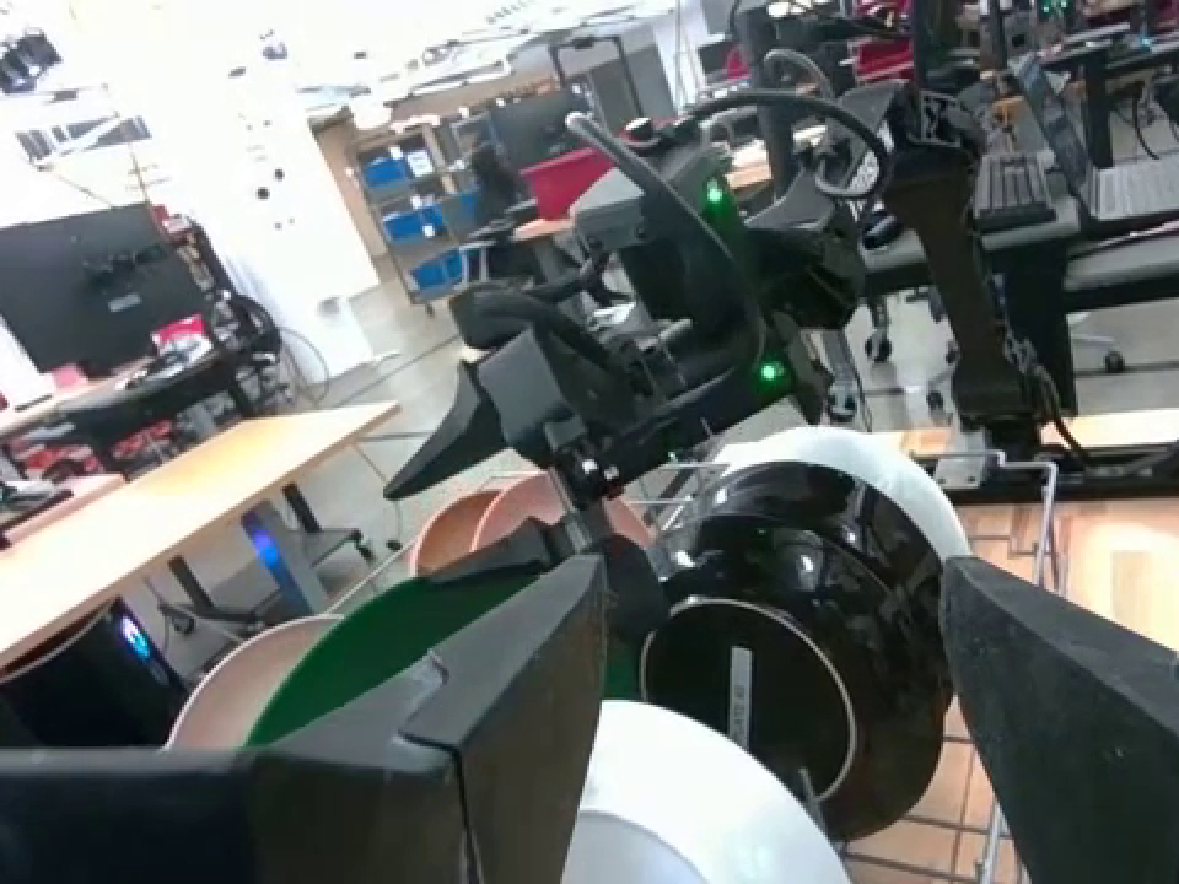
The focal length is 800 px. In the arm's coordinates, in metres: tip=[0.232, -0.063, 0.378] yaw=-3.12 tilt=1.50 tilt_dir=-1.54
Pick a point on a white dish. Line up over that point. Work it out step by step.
White dish: at (688, 814)
Going straight down, the gripper lands: below the picture
Offset right in the picture ≈ -0.062 m
Offset up in the picture ≈ 0.139 m
Picture right, in the arm's axes = (cos(yaw), sin(yaw)) = (cos(-3.12), sin(-3.12)) = (-1.000, -0.022)
Picture up, in the arm's axes = (-sin(yaw), cos(yaw)) = (0.022, -1.000)
Move = offset right × picture right + offset up × picture up = -0.062 × (-1.000, -0.022) + 0.139 × (0.022, -1.000) = (0.065, -0.138) m
New position = tip + move = (0.232, -0.063) + (0.065, -0.138) = (0.297, -0.201) m
Distance to move = √(0.065² + (-0.138)²) = 0.153 m
Lined up before the move (within 0.02 m)? 0.153 ≥ 0.02, so no
